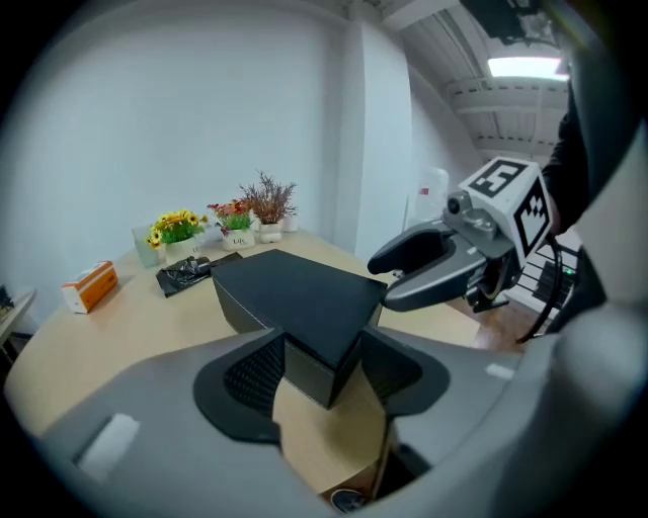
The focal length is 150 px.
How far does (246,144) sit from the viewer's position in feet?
2.25

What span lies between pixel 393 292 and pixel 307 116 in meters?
1.15

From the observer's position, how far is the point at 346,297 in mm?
150

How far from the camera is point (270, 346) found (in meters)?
0.07

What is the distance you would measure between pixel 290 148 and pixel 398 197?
82.7cm

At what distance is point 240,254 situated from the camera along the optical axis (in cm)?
49.9

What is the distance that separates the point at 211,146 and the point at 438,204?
5.594 ft

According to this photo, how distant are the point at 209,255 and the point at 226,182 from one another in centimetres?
49.4

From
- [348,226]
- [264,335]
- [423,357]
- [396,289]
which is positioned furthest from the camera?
[348,226]

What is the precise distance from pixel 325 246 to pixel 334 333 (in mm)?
534

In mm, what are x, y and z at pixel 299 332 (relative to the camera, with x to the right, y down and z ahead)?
(-19, 60, 114)

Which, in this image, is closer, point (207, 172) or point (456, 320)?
point (456, 320)

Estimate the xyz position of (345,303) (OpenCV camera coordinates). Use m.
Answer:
(0.022, 0.044, 0.143)

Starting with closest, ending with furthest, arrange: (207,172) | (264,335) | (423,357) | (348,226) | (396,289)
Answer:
(423,357) < (264,335) < (396,289) < (207,172) < (348,226)

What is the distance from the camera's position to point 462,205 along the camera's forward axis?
0.12 m

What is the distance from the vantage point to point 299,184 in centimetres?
92.0

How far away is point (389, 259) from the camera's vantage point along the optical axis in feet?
0.63

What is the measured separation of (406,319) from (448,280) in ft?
0.65

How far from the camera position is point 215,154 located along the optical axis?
24.64 inches

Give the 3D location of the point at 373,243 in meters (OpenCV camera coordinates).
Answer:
(0.357, -0.099, 1.062)

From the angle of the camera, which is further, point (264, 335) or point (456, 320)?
point (456, 320)

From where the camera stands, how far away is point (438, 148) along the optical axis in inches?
61.74

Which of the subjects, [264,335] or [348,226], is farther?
[348,226]
